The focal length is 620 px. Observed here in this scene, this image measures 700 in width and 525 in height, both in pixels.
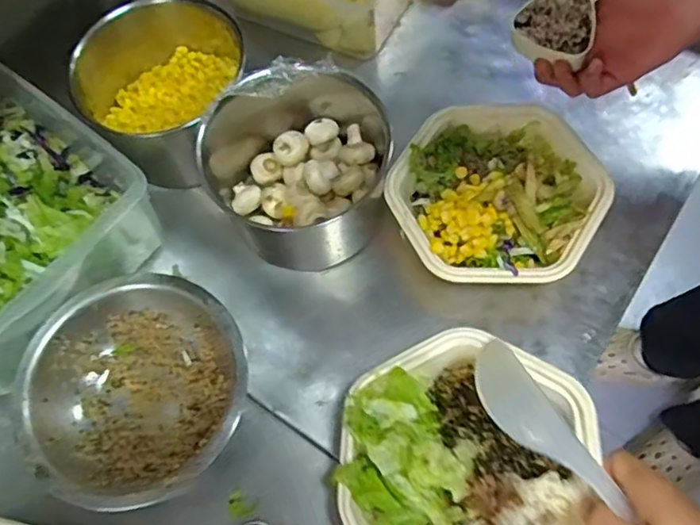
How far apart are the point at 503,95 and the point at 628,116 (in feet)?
0.444

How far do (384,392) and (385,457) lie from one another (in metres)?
0.056

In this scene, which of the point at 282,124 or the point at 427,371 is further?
the point at 282,124

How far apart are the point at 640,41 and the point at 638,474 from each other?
1.209 ft

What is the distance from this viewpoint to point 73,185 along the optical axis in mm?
654

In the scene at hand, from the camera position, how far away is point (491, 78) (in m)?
0.694

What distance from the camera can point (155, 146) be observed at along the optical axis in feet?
2.020

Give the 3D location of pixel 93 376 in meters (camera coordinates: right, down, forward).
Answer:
(-0.239, 0.106, 0.575)

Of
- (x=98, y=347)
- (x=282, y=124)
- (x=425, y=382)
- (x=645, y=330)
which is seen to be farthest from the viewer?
(x=645, y=330)

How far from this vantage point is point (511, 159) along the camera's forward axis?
0.600 metres

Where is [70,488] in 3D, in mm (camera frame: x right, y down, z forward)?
(-228, 184, 503)

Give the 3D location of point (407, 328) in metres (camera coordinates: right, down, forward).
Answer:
(0.055, 0.064, 0.595)

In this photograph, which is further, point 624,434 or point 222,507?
point 624,434

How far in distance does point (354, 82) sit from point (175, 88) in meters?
0.236

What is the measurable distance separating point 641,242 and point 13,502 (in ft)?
2.102

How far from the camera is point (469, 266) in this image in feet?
1.849

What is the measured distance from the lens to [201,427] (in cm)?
54.6

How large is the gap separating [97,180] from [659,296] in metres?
1.233

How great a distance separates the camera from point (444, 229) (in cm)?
57.2

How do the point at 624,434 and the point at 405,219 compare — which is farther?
the point at 624,434

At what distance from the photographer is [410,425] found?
487 mm

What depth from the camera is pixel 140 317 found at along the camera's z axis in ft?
1.937

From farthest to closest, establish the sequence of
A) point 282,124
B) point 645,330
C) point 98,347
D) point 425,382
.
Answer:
point 645,330
point 282,124
point 98,347
point 425,382
